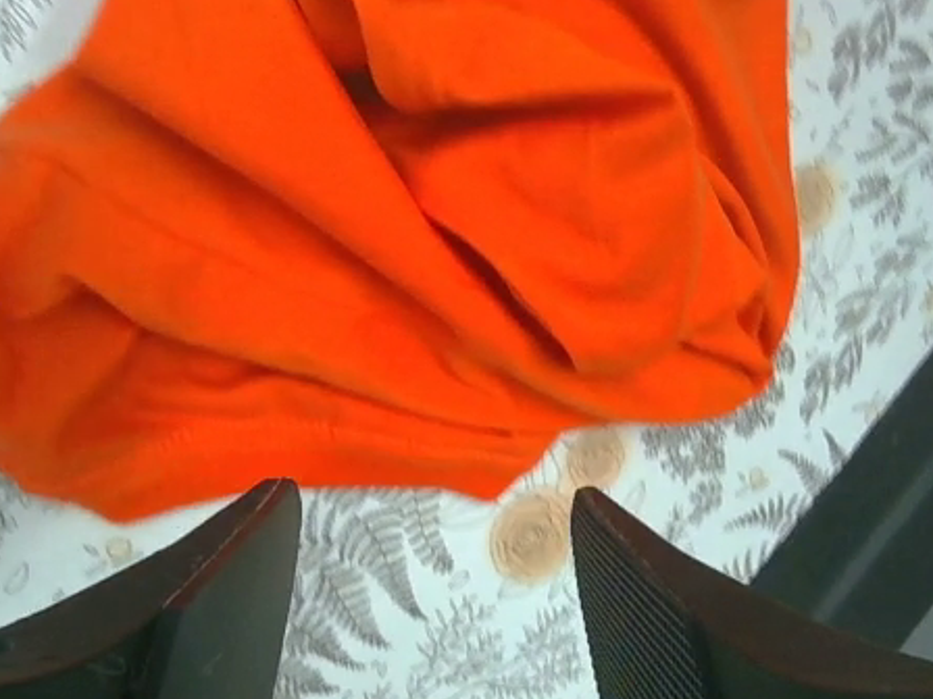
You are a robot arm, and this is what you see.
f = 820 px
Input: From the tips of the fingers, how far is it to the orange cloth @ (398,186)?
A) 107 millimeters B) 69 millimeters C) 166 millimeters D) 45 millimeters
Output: A
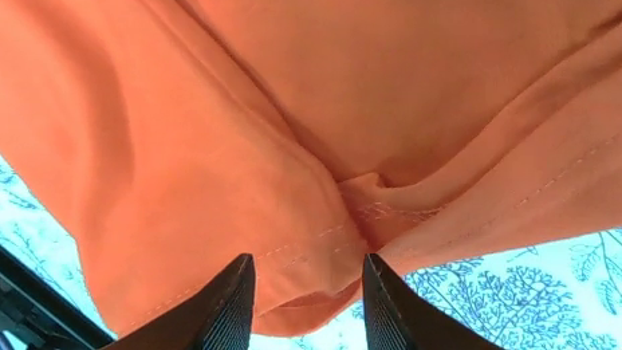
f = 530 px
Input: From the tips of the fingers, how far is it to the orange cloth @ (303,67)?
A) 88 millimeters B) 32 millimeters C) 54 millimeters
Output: C
